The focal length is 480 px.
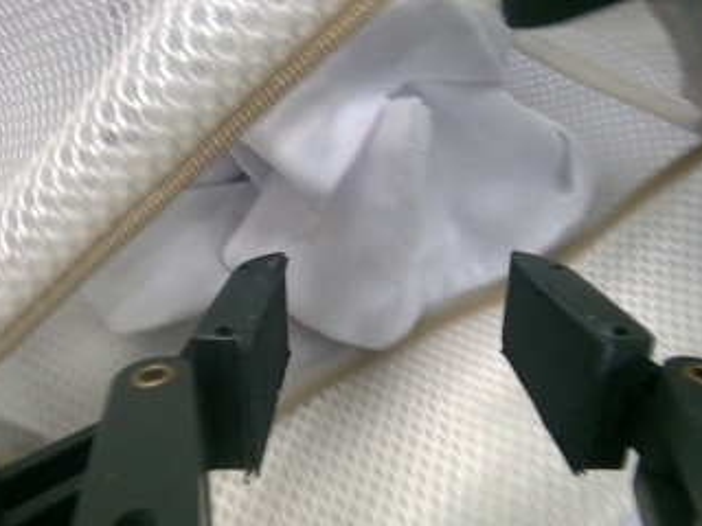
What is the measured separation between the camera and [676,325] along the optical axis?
15.3 centimetres

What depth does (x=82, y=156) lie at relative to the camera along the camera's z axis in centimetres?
9.9

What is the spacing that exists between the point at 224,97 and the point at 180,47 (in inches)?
0.49

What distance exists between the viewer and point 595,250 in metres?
0.170

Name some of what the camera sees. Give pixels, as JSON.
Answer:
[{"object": "white garment", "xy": [398, 207]}]

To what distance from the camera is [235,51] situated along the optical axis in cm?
9.5

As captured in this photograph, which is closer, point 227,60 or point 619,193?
point 227,60

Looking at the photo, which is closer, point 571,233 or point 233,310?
point 233,310

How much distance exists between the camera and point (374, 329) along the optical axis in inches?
5.96

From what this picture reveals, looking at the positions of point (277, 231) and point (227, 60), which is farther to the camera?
point (277, 231)

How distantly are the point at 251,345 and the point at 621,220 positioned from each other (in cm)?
15.8

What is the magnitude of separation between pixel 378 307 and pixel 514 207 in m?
0.067

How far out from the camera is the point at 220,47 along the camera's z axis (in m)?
0.094

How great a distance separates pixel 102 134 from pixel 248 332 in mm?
58

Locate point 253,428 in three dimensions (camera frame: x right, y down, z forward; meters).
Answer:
(-0.015, 0.026, 0.074)

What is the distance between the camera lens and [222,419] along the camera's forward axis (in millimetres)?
72

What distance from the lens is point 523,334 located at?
9.2 cm

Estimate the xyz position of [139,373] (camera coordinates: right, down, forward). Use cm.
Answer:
(-3.0, 1.5, 6.6)
